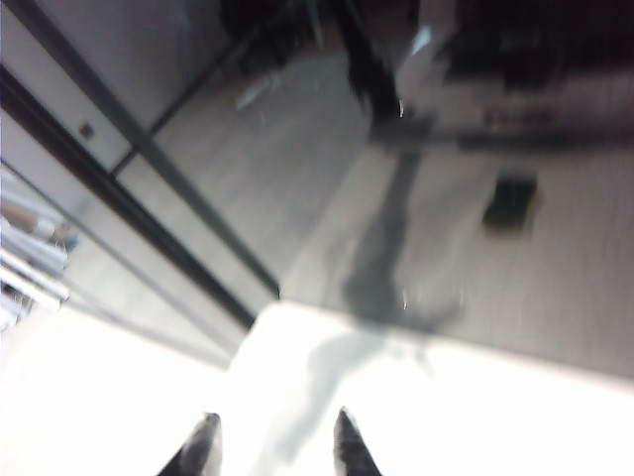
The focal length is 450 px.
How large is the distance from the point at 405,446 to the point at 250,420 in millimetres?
262

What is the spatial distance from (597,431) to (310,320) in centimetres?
45.8

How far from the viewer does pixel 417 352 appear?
0.700 metres

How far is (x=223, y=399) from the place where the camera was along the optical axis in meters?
0.791

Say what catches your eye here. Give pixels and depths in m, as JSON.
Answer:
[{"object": "bare table", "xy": [447, 396], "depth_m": 0.639}]

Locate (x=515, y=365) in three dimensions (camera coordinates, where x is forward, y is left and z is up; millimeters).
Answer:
(631, -269, -179)

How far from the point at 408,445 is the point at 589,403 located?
0.235 m

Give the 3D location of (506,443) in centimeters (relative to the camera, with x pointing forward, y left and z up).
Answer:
(57.2, -23.2, -26.1)

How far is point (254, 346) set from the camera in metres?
0.839

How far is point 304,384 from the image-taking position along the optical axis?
0.740 meters

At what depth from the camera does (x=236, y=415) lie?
2.479ft

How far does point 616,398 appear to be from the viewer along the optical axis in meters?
0.555

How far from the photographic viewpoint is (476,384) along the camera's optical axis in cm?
63.6

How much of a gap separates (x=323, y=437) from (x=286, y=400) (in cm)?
9.4

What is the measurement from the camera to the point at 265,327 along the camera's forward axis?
856 millimetres
